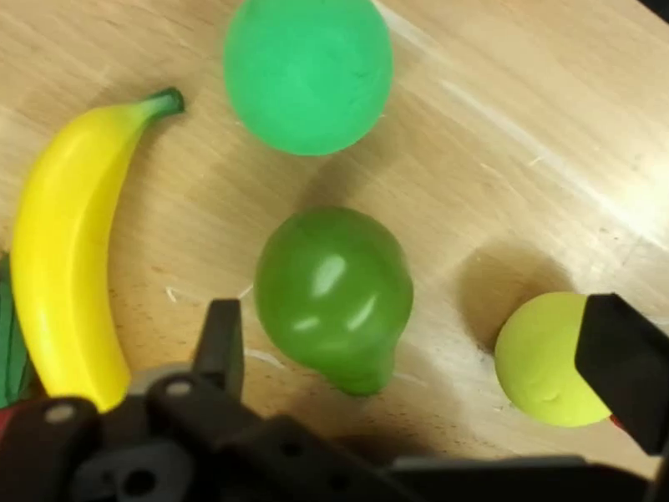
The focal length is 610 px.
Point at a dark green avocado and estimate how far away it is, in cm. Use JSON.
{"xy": [333, 287], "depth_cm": 22.3}
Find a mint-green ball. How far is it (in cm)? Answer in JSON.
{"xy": [309, 76], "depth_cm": 20.9}
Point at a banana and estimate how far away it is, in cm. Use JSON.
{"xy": [69, 251], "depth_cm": 23.7}
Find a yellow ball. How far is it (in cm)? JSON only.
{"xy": [541, 368], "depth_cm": 25.5}
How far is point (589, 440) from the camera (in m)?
0.324
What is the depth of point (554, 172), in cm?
27.3
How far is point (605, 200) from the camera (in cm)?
27.8
